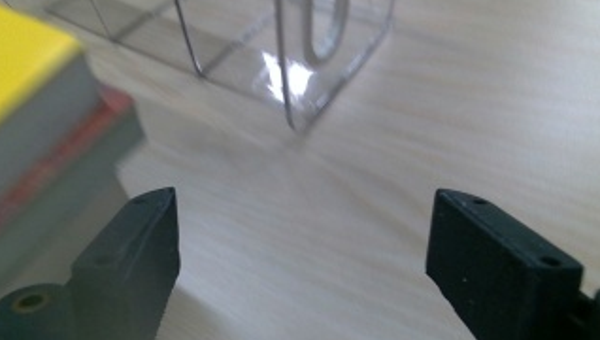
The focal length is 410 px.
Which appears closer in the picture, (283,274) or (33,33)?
(33,33)

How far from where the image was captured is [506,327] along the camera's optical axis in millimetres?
75

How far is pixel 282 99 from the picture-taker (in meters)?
0.24

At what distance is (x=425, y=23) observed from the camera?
290 mm

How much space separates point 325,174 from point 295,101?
0.183 feet

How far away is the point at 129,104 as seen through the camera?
0.353 ft

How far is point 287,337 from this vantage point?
0.16m

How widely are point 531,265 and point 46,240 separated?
112 millimetres

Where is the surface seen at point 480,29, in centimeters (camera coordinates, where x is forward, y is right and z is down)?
(28.5, 11.8, -9.2)

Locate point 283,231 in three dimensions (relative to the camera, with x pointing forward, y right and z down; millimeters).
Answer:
(188, -8, 28)

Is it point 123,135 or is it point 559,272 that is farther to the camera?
point 123,135

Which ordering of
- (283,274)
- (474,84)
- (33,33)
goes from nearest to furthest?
(33,33) < (283,274) < (474,84)

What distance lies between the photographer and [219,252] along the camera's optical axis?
0.591 ft

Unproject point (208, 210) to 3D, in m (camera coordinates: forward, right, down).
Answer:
(0.194, -0.044, 0.020)

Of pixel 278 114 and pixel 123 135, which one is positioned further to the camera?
pixel 278 114

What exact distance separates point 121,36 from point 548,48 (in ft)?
0.92

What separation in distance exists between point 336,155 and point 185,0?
0.19 m

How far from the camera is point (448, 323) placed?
16.3 centimetres

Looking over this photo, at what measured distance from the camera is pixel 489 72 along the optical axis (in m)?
0.26

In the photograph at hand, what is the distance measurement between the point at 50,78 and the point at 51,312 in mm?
61

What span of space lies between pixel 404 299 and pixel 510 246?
101 millimetres

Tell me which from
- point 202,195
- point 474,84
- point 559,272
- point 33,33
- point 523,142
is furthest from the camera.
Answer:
point 474,84

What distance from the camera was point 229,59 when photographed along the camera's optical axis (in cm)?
26.6
